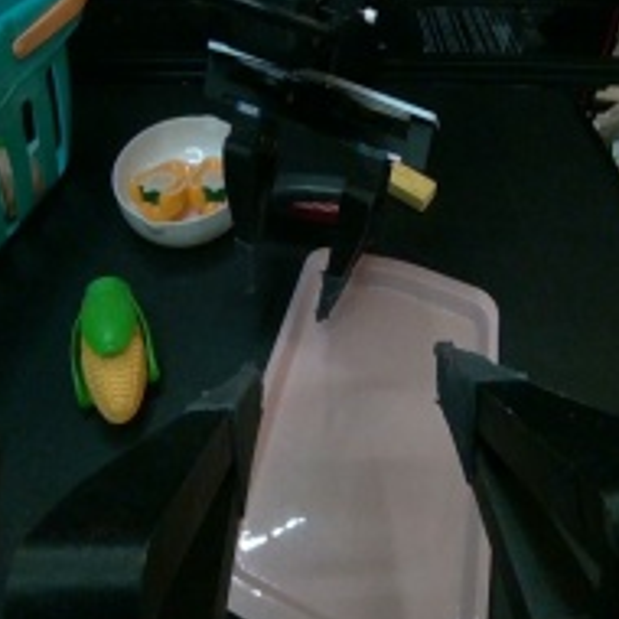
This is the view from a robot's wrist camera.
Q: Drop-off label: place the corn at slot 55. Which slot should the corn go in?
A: The corn should go in slot 55.
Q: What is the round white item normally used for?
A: It is a bowl, normally used for holding food.
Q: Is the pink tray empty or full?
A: Empty
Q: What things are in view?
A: Toy corn, white bowl with orange pieces, pink tray, teal basket, robot grippers
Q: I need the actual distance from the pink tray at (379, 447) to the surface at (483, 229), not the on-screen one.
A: ~19.1 cm
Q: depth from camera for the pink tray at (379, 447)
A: ~31.2 cm
